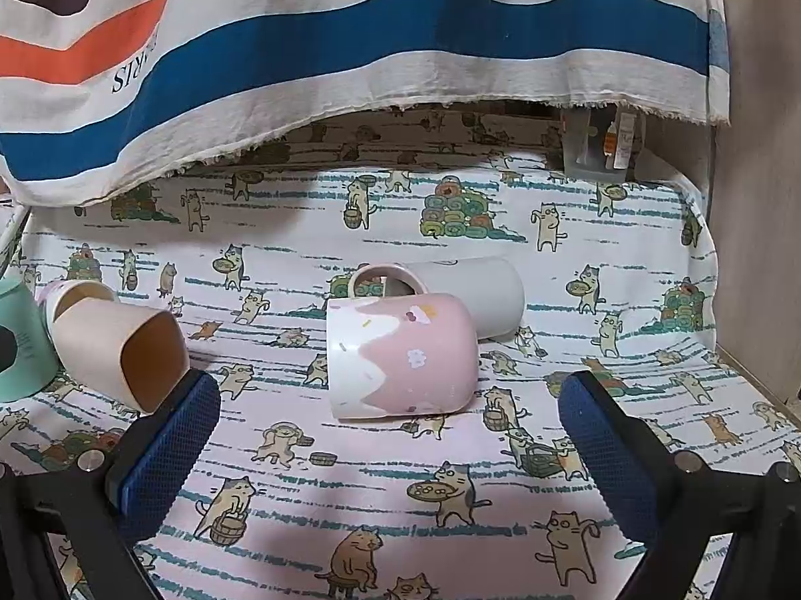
Operator: From the camera's view, to reach the pink mug, which way must the beige cup seen at column 122, row 350 travel horizontally?
Robot: Right.
Operator: The white paper cup seen at column 488, row 284 is the destination. Which way should the beige cup seen at column 122, row 350 be pushed: left or right?
Robot: Right.
Operator: if the fingers only open to 1.8 inches, is the pink mug too wide for them?
Robot: Yes.
Operator: Along the camera's depth axis, is the white paper cup seen at column 488, row 284 farther or closer than the beige cup seen at column 122, row 350?
Robot: Farther.
